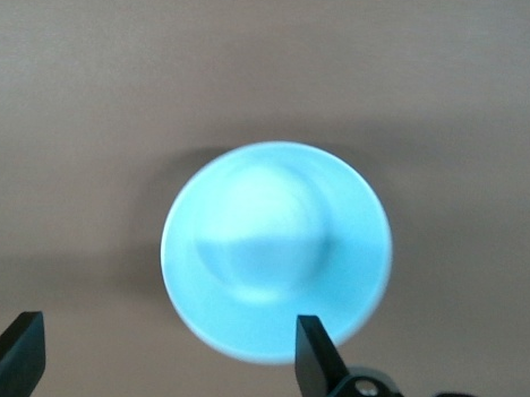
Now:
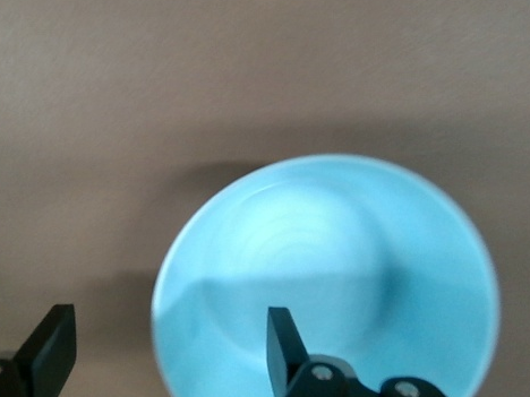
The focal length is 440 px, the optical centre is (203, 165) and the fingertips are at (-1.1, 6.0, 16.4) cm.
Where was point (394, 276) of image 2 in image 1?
[329, 238]
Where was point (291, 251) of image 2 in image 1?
[258, 216]
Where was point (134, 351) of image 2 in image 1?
[147, 293]
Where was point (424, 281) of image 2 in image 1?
[348, 242]
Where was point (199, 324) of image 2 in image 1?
[194, 269]
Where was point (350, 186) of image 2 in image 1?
[299, 167]
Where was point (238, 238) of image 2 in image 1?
[219, 205]
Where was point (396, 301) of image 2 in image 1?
[329, 257]
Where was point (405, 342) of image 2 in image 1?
[334, 284]
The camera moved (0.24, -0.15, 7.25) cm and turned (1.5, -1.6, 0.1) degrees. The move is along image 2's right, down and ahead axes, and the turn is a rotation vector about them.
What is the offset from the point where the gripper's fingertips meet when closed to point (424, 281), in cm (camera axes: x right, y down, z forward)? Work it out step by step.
Match in image 1: (348, 242)
Lens distortion: small
With the camera's turn undone = (348, 242) rotated by (-1.5, 1.6, -0.1) degrees = (363, 254)
Parallax in x = 363 - 424 = -61 px
Pixels from centre = 363 - 203 = 160 px
Depth = (focal length * move right - pixels from centre * move ahead) / parallax = (440 * 0.24 - 160 * 7.25) / (-61) = (105.6 - 1160) / (-61) = -1054.4 / (-61) = 17.3 cm
Right of the camera = (x - centre x) * depth / focal length = (424 - 203) * 17.3 / 440 = 8.7 cm
Down from the camera = (y - centre y) * depth / focal length = (281 - 165) * 17.3 / 440 = 4.6 cm
Offset = (right, down, depth) - fingertips = (8.7, 4.6, 17.3) - (-1.1, 6.0, 16.4) = (9.8, -1.4, 0.9) cm
Between the fingers? no
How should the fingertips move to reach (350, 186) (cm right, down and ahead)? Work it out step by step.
Match in image 1: (299, 167)
Lens distortion: small
With the camera's turn undone = (299, 167) rotated by (-1.5, 1.6, -0.1) degrees = (312, 178)
Parallax in x = 312 - 350 = -38 px
Pixels from centre = 312 - 203 = 109 px
Depth = (focal length * move right - pixels from centre * move ahead) / parallax = (440 * 0.24 - 109 * 7.25) / (-38) = (105.6 - 790.25) / (-38) = -684.65 / (-38) = 18.0 cm
Right of the camera = (x - centre x) * depth / focal length = (350 - 203) * 18.0 / 440 = 6.0 cm
Down from the camera = (y - centre y) * depth / focal length = (186 - 165) * 18.0 / 440 = 0.9 cm
Offset = (right, down, depth) - fingertips = (6.0, 0.9, 18.0) - (-1.1, 6.0, 16.4) = (7.1, -5.1, 1.6) cm
Between the fingers? no
